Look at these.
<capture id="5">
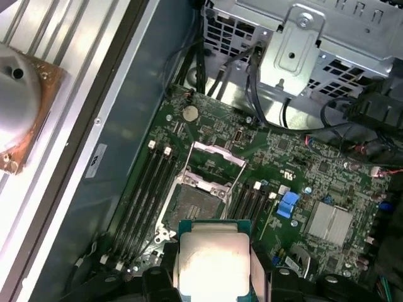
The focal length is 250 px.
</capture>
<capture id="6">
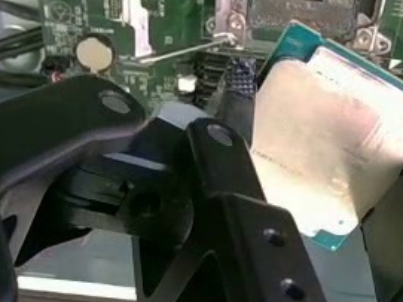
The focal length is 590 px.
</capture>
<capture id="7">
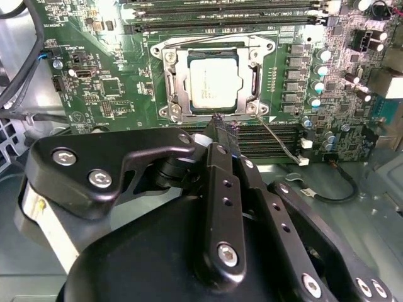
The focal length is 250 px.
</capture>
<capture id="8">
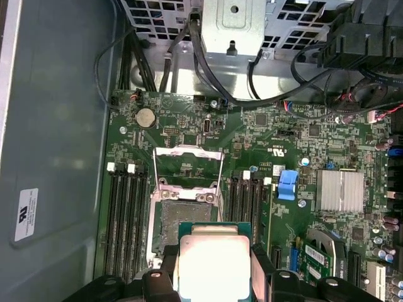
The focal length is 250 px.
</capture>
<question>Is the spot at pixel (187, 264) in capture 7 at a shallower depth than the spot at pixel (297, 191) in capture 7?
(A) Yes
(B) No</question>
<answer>(A)</answer>
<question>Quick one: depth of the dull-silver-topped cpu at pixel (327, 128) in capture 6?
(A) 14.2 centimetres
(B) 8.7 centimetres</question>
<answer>(A)</answer>
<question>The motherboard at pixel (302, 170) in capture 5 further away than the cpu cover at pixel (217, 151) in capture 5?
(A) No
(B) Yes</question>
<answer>(B)</answer>
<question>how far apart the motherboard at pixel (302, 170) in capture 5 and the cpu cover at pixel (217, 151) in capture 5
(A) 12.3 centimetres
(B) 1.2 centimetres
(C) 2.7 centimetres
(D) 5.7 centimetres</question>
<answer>(A)</answer>
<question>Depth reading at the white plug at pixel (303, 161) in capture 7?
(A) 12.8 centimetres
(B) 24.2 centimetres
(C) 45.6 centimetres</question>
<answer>(B)</answer>
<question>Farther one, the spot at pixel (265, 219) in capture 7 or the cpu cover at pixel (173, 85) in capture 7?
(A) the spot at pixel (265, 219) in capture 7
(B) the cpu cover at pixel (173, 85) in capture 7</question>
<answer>(B)</answer>
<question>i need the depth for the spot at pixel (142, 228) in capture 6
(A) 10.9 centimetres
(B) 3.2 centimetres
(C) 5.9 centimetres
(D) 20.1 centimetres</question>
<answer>(A)</answer>
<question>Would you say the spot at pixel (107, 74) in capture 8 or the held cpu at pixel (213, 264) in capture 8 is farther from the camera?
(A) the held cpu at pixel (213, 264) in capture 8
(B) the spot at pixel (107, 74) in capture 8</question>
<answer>(B)</answer>
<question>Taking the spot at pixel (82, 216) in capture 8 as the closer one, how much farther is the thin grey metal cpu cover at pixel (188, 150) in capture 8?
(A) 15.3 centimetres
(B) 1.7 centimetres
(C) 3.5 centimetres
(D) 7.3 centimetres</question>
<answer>(C)</answer>
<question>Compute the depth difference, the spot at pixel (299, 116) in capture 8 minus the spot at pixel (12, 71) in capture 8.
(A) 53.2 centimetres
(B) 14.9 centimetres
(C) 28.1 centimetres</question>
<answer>(B)</answer>
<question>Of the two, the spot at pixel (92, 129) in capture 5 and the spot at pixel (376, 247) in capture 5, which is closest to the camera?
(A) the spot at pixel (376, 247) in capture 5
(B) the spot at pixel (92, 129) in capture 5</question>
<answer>(B)</answer>
